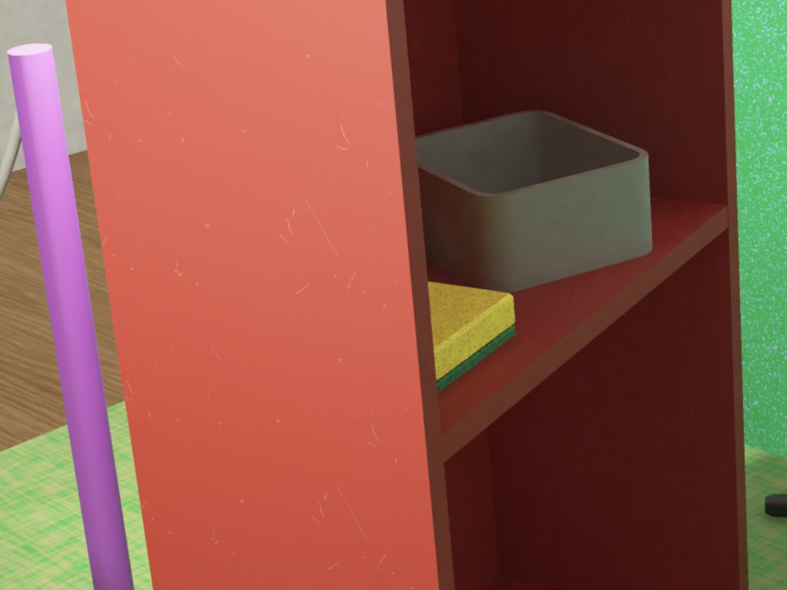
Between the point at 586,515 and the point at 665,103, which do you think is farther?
the point at 586,515

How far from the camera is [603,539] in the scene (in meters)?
1.41

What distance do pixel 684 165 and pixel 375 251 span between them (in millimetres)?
372

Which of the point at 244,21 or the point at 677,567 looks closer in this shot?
the point at 244,21

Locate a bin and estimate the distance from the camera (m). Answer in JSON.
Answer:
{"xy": [536, 215], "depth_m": 1.157}

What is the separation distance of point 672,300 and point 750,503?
315 mm

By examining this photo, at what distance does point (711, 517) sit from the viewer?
135.7 centimetres

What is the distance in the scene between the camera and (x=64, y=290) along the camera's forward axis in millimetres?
1290

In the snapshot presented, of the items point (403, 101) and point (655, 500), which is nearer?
point (403, 101)

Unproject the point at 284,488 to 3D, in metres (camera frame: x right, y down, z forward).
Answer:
(-0.055, 0.098, 1.044)

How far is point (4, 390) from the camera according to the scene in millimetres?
3738

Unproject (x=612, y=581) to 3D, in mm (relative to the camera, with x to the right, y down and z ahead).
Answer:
(151, 197, 1420)

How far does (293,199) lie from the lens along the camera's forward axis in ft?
3.19

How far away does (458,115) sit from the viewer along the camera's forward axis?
134.2 centimetres

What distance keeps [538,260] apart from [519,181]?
144 mm

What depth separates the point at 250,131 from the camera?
0.97 meters

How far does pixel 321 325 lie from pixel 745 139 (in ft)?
2.98

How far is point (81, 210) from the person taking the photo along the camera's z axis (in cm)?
467.1
